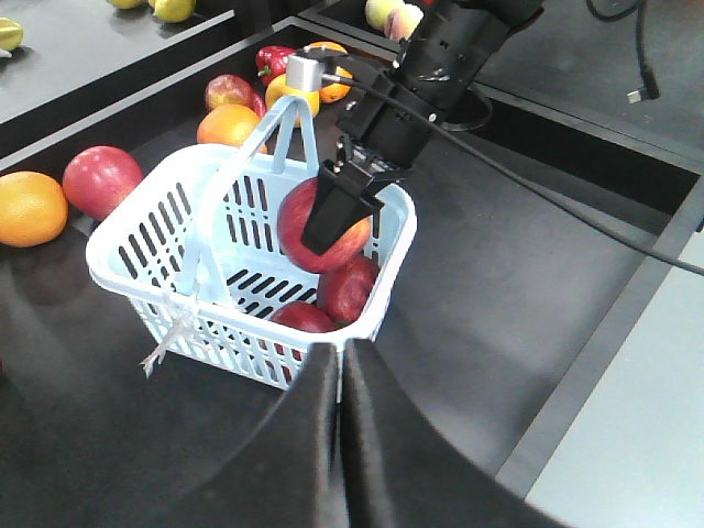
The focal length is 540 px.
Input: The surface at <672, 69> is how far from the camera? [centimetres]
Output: 91.2cm.
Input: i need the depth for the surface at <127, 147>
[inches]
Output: 32.4in.
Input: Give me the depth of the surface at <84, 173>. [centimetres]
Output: 66.5cm.
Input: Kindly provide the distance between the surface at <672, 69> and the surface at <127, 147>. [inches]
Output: 35.2in.
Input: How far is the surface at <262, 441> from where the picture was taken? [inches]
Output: 3.0in.
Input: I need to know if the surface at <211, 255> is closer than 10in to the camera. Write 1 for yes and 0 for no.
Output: 0
